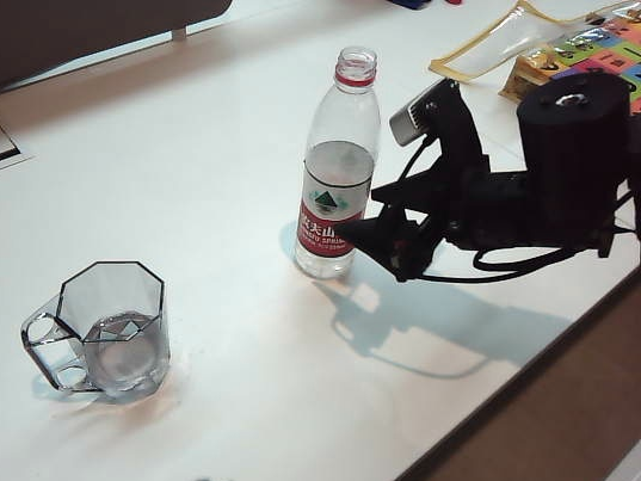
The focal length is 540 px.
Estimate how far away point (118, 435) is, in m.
0.45
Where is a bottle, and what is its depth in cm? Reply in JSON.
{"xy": [343, 143], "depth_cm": 44.4}
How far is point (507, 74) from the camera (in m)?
0.85
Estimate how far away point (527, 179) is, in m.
0.39
